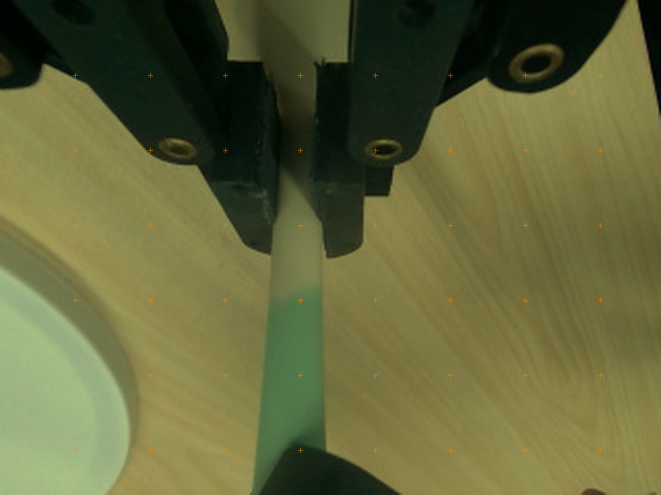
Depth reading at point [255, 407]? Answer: 8.0 inches
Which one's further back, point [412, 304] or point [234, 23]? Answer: Point [412, 304]
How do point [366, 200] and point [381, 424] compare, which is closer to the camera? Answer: Point [366, 200]
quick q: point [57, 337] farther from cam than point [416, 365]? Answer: No
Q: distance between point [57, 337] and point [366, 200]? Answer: 4.5 inches
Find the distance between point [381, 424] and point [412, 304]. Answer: 3.0 inches
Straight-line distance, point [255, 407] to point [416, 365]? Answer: 2.9 inches
